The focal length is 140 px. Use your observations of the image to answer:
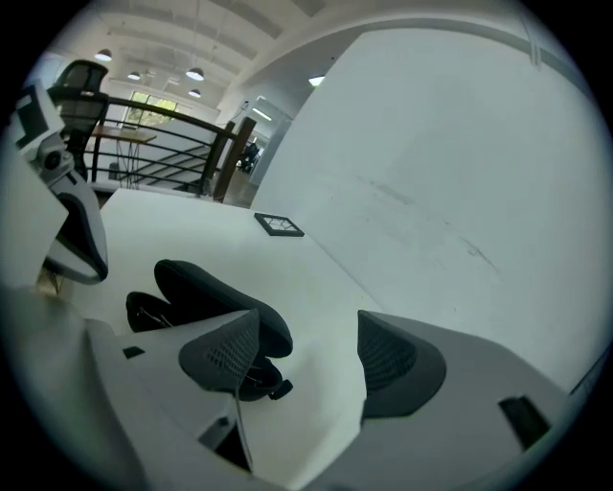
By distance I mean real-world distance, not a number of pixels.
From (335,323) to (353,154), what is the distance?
0.525m

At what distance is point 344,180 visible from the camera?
48.1cm

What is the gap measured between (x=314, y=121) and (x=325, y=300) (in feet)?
2.584

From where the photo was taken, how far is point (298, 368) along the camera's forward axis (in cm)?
15.1

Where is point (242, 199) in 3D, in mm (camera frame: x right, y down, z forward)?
(-1325, -890, 2861)

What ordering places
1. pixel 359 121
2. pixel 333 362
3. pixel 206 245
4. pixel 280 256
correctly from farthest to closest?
pixel 359 121, pixel 280 256, pixel 206 245, pixel 333 362

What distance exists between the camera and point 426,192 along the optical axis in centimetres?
31.0

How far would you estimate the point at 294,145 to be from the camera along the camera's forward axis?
676 mm

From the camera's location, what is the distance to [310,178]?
0.583m

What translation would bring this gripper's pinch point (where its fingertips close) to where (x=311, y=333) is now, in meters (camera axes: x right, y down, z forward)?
(0.017, 0.094, 0.104)

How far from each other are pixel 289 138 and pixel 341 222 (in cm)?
60.4

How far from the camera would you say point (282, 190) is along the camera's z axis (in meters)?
0.705

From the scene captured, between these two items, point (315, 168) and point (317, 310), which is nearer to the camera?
point (317, 310)

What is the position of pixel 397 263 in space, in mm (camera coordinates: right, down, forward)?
(252, 59, 356)

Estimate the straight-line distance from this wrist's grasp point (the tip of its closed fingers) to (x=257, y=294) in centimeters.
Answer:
14.2

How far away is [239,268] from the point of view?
0.822 ft

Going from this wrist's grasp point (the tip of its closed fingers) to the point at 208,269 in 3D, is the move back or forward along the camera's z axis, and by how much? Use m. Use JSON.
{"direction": "forward", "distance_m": 0.103}

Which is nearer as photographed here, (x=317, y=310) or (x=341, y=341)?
(x=341, y=341)

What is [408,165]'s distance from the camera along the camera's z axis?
340 millimetres

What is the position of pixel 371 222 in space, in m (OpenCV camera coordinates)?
(0.200, -0.060, 0.413)

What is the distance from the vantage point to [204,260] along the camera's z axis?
219mm

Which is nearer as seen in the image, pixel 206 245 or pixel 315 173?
pixel 206 245

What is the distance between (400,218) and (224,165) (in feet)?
6.881

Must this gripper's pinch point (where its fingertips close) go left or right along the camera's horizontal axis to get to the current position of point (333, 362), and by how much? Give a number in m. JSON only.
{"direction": "right", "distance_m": 0.050}

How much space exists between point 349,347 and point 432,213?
0.374 metres

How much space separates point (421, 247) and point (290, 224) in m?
0.428

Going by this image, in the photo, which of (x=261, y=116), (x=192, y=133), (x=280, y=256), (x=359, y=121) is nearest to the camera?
(x=280, y=256)
